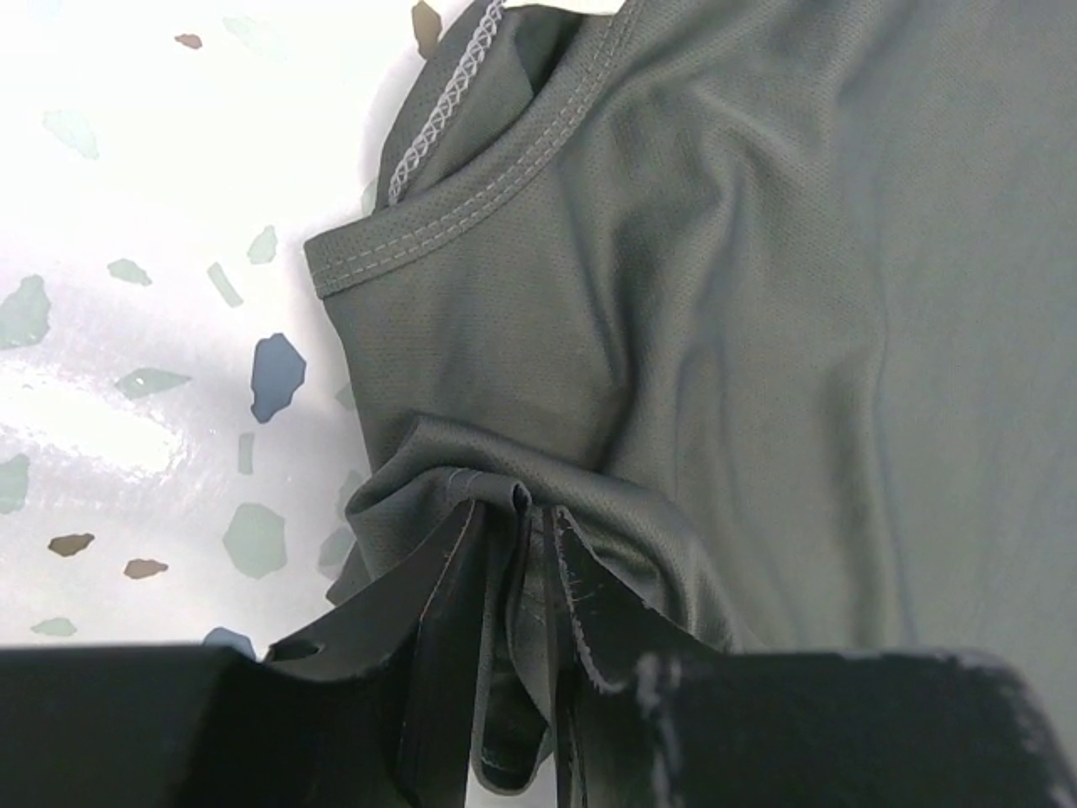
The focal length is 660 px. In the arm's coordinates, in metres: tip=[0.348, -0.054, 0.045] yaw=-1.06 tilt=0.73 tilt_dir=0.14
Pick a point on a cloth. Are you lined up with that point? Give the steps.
Cloth: at (716, 285)
Spot straight below the gripper: (513, 517)
Gap right in the image ≈ 0.066 m
Gap up in the image ≈ 0.054 m
Image right, in the arm's axes = (cos(yaw), sin(yaw)) = (cos(-1.06), sin(-1.06)) = (0.489, -0.872)
Image up, in the arm's axes = (-sin(yaw), cos(yaw)) = (0.872, 0.489)
Move = gap right · image right + gap up · image up = 0.066 · (0.489, -0.872) + 0.054 · (0.872, 0.489) = (0.079, -0.031) m
Goal = tip + move = (0.348, -0.054) + (0.079, -0.031) = (0.427, -0.085) m
Distance to move = √(0.079² + (-0.031)²) = 0.085 m
Lined up (within 0.02 m)? 0.085 ≥ 0.02, so no
